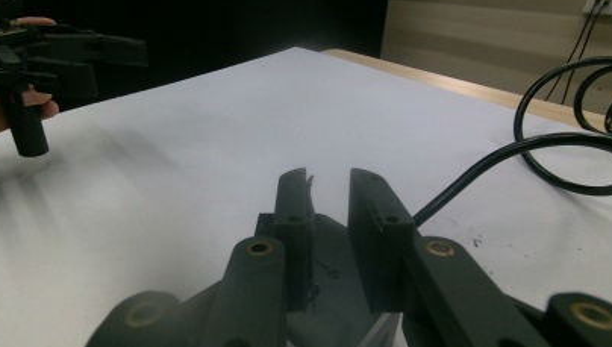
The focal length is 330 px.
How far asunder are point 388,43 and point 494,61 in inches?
17.99

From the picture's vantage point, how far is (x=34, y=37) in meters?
0.267

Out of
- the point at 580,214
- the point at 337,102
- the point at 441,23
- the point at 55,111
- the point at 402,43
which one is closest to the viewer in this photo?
the point at 580,214

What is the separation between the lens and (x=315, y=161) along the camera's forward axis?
1.030ft

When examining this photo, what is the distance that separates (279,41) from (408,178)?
0.853 metres

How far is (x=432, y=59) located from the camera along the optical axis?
1451 mm

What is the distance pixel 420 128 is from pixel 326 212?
0.543 ft

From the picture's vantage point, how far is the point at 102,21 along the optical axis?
0.679 metres

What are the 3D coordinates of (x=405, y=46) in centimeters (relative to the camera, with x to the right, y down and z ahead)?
(44.6, -57.4, 149.4)

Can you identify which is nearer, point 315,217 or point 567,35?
point 315,217

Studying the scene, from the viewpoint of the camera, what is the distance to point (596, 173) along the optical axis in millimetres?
281

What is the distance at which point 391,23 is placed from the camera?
1.484 meters

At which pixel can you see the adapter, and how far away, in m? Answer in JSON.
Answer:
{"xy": [335, 256], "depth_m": 0.147}

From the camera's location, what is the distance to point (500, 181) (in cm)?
27.8

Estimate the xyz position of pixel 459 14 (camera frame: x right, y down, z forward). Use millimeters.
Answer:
(603, -625, 1302)

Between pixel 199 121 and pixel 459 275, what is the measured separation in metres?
0.374

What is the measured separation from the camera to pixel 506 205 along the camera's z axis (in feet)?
0.831

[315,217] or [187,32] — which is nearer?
[315,217]
